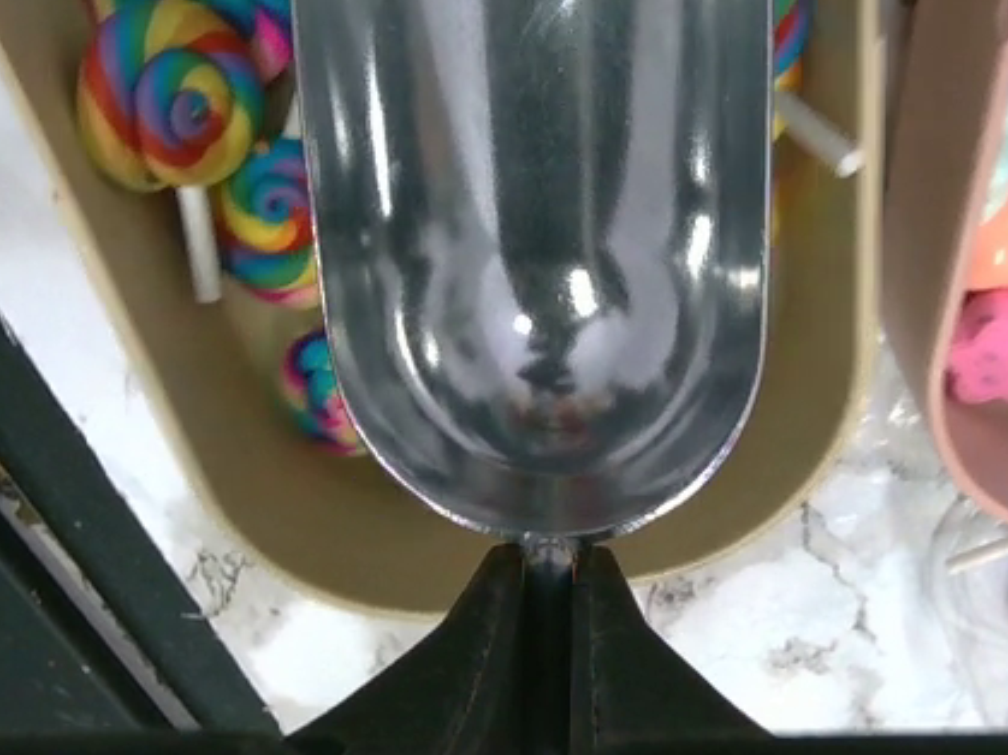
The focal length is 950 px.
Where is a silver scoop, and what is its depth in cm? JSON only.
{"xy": [530, 39], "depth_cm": 10.7}
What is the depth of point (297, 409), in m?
0.18
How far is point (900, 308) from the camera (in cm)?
15.4
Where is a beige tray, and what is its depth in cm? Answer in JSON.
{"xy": [328, 520], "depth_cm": 17.2}
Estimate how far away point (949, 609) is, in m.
0.23
